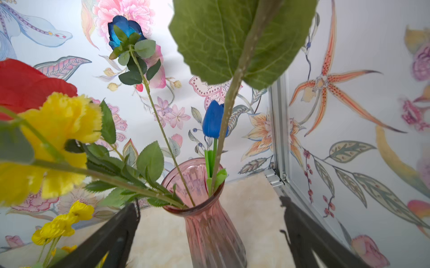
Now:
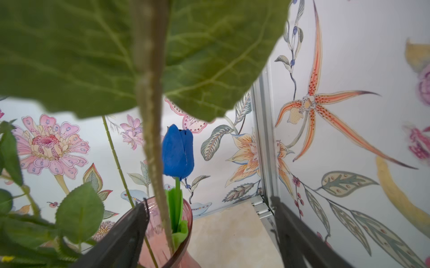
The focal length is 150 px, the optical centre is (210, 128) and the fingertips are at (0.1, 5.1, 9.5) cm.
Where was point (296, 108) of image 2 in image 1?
[310, 88]
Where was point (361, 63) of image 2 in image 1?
[369, 45]
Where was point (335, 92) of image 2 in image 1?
[345, 72]
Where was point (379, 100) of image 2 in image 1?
[381, 78]
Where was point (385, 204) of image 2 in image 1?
[381, 164]
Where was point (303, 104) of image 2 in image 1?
[316, 84]
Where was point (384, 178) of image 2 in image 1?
[381, 143]
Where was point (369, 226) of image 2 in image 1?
[367, 184]
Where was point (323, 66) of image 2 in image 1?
[336, 48]
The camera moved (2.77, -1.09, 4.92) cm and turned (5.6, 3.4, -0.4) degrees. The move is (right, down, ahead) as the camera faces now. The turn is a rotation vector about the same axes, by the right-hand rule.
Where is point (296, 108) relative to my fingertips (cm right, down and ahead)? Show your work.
In image 1: (310, 88)
Lens distortion: small
With the camera's turn undone = (310, 88) rotated by (-5.6, -3.4, 0.4) degrees = (296, 105)
Shift in y = 105 − 108 = -3 px, too small to triangulate
Depth ≈ 27.8 cm
Right of the camera ≈ 16.1 cm
Down from the camera ≈ -3.4 cm
Offset = (right, down, depth) − fingertips = (16.1, -3.4, 27.8) − (0.1, 5.1, 9.5) = (16.0, -8.5, 18.3) cm
Is that point where the fingertips would close? no
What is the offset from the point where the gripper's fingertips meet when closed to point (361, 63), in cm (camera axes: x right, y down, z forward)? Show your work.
In image 1: (369, 45)
Lens distortion: small
With the camera's turn undone = (369, 45) rotated by (-5.6, -3.4, 0.4) degrees = (345, 68)
Shift in x = 345 − 361 = -16 px
Pixels from centre = 345 − 210 = 135 px
Depth = (focal length × move right − pixels from centre × move ahead) / shift = (150 × 2.77 − 135 × 4.92) / (-16) = (415.5 − 664.2) / (-16) = -248.7 / (-16) = 15.5 cm
Right of the camera ≈ 15.7 cm
Down from the camera ≈ -6.3 cm
Offset = (right, down, depth) − fingertips = (15.7, -6.3, 15.5) − (0.1, 5.1, 9.5) = (15.6, -11.4, 6.0) cm
Is that point where the fingertips would close? no
